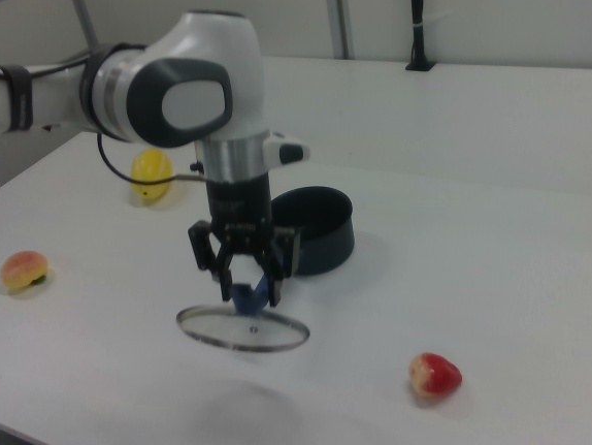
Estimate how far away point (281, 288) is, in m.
0.781
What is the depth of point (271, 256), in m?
0.771
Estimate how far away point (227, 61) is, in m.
0.649
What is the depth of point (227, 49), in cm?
64.7
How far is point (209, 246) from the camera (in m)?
0.796
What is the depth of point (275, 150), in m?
0.716
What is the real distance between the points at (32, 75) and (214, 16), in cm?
19.0
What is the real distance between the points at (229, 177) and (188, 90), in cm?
12.3
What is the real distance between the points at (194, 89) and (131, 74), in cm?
6.0
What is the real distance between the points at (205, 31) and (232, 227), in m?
0.238
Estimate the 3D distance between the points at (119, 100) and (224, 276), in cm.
28.0
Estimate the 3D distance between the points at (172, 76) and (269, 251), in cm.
26.7
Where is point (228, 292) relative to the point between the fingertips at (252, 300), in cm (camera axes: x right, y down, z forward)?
-3.0, -1.1, 0.0
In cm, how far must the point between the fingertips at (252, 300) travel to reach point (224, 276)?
4.9
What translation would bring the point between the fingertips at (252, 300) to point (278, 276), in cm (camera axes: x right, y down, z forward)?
3.7, -3.6, -3.5
